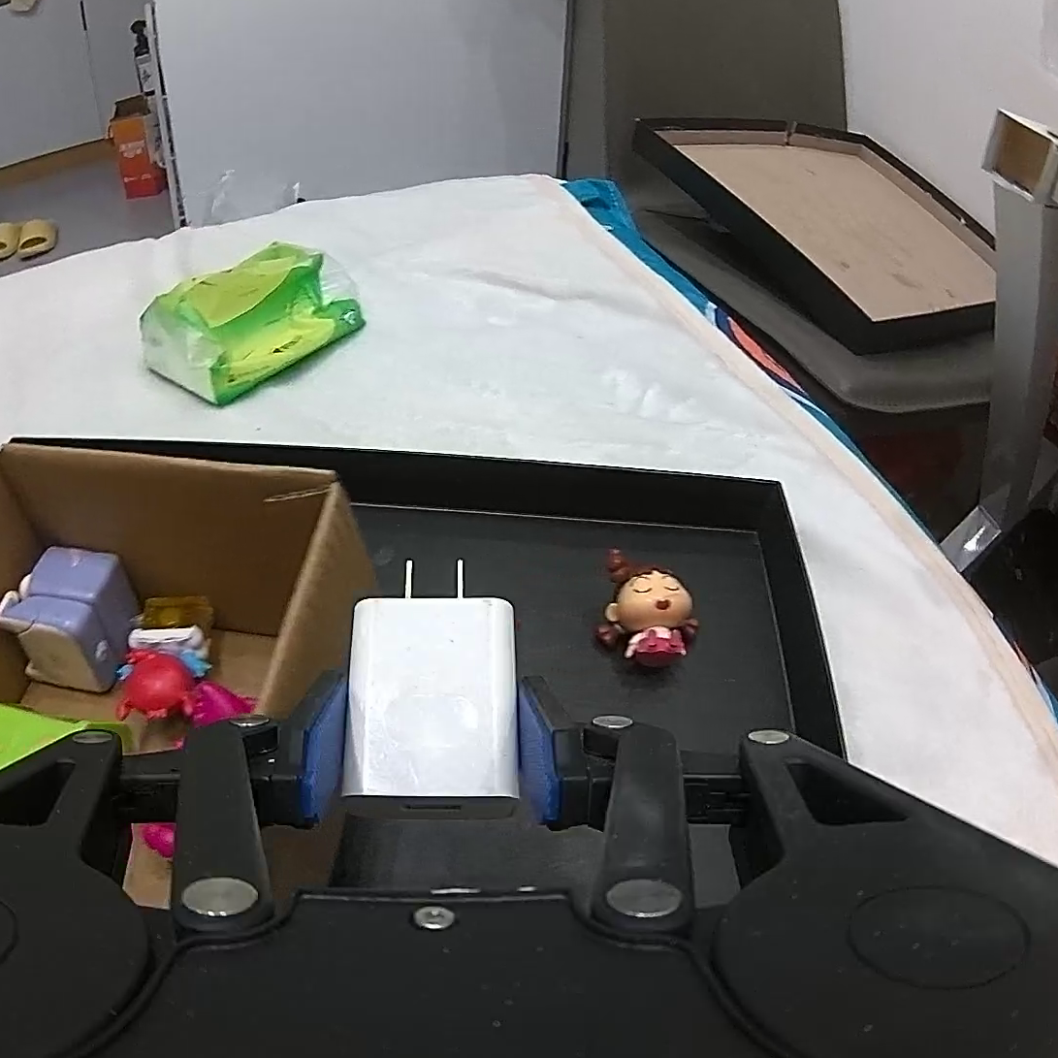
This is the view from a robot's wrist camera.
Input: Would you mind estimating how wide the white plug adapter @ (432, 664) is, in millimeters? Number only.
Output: 30
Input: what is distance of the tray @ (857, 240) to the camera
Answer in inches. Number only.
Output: 23.9
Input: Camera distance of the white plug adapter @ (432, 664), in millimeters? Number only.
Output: 130
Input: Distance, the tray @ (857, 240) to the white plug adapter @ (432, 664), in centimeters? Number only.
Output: 71.3
